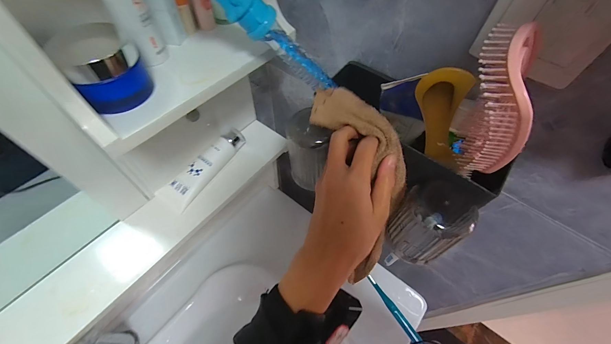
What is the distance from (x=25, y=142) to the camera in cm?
25.7

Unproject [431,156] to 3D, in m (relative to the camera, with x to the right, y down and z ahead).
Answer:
(0.128, -0.016, 0.272)

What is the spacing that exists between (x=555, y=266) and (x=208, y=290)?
24.04 inches

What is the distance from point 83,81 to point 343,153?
22.8cm

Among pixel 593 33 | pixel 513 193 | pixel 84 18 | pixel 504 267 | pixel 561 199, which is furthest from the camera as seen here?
pixel 504 267

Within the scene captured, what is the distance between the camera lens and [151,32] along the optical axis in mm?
259

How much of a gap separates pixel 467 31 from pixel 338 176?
0.603 ft

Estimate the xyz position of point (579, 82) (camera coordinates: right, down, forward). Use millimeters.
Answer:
(233, -76, 227)

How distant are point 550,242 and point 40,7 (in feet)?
1.948

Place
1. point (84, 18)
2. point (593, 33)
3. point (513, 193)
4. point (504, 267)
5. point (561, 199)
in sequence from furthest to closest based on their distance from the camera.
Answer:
point (504, 267) → point (513, 193) → point (561, 199) → point (84, 18) → point (593, 33)

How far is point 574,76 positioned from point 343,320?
302 mm

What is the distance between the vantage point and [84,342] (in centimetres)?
37.2

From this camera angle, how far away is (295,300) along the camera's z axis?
0.240m

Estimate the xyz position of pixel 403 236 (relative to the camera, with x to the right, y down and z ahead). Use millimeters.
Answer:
(113, 74, 309)

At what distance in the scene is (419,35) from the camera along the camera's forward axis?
11.20 inches

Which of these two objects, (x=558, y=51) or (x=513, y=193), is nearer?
(x=558, y=51)

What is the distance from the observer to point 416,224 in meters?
0.298

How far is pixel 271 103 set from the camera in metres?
0.564

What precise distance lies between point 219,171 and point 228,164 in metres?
0.019

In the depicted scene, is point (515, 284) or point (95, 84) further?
point (515, 284)

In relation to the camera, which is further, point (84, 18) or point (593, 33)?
point (84, 18)

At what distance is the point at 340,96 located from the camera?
290mm

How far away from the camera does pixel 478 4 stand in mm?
235
